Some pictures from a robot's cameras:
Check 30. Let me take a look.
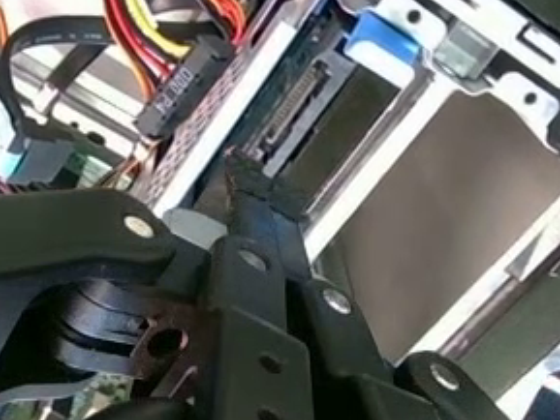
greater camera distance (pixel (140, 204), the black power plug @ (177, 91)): black power plug @ (177, 91)
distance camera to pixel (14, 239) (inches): 3.7
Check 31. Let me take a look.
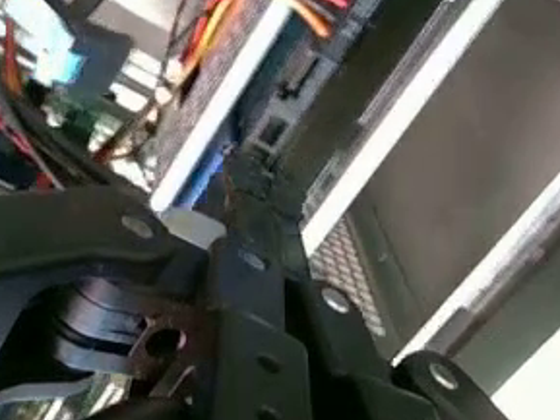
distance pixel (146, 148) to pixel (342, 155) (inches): 4.3
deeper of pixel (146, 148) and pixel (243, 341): pixel (146, 148)
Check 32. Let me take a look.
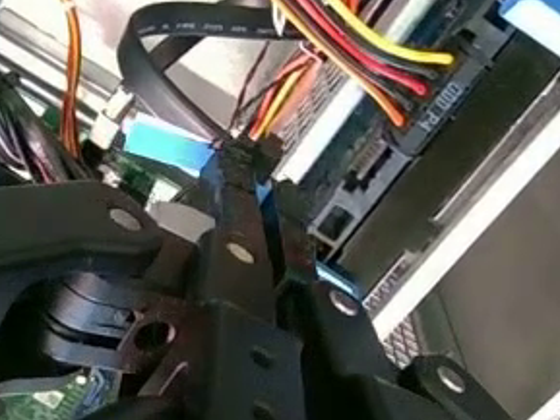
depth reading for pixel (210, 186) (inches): 5.9
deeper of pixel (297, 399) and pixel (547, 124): pixel (547, 124)
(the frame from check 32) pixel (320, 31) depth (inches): 6.4
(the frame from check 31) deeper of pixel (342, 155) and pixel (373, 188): pixel (373, 188)
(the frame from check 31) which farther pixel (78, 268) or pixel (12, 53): pixel (12, 53)
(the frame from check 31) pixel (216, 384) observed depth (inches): 3.2
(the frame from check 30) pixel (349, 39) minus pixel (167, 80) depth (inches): 1.0
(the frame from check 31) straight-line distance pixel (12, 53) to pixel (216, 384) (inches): 9.2
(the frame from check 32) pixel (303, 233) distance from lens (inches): 5.7
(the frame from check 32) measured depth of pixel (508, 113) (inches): 6.6
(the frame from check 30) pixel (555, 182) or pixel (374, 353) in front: pixel (374, 353)
